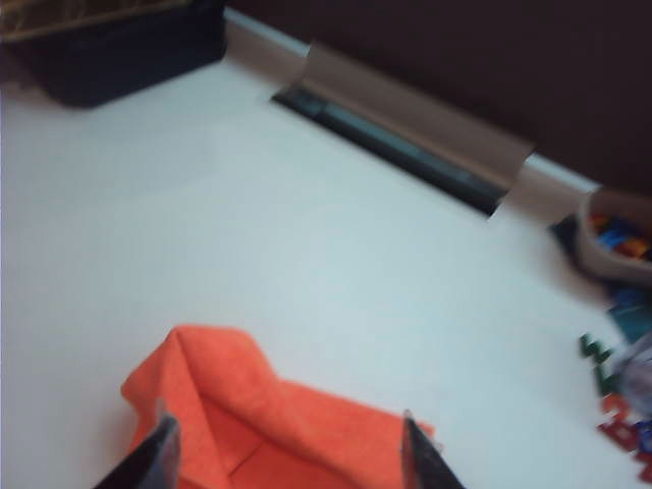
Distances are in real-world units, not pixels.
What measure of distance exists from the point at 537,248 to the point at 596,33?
0.251m

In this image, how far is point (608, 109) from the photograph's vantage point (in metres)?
0.559

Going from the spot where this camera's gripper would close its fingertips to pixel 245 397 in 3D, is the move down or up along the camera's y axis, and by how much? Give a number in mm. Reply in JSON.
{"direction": "down", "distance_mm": 82}

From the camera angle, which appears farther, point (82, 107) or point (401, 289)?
point (82, 107)

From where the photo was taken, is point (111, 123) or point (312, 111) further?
point (312, 111)

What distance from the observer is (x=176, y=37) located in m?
0.664

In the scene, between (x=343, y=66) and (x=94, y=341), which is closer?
(x=94, y=341)

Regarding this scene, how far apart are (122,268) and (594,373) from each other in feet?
1.632

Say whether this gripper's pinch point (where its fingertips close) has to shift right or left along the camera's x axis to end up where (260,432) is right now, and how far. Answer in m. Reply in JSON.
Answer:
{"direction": "left", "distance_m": 0.047}

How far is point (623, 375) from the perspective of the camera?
17.82 inches

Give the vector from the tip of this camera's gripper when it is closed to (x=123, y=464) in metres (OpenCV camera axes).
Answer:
(-0.028, 0.002, -0.013)

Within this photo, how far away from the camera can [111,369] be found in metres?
0.418

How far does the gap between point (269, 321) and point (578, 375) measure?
316 millimetres

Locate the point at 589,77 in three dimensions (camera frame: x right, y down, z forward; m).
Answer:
(0.304, -0.195, 0.550)

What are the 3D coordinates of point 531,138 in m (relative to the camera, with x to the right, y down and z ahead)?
(0.274, -0.144, 0.639)

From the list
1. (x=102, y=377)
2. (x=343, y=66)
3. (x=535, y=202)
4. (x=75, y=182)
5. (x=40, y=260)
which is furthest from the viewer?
(x=343, y=66)

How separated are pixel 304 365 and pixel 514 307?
0.244 metres

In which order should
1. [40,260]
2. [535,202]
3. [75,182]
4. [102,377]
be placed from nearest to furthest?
[102,377]
[40,260]
[75,182]
[535,202]

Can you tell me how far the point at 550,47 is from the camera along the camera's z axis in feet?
1.824

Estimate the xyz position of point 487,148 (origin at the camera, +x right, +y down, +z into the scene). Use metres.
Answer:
(0.215, -0.131, 0.642)

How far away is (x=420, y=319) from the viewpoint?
0.490 m

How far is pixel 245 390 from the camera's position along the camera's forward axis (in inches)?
14.21

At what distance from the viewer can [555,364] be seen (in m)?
0.474

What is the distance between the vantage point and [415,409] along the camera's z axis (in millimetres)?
427

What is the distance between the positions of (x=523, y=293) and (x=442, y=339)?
122mm

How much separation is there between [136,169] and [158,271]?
16.6cm

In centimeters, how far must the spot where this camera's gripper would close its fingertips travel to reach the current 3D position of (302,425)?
26.8
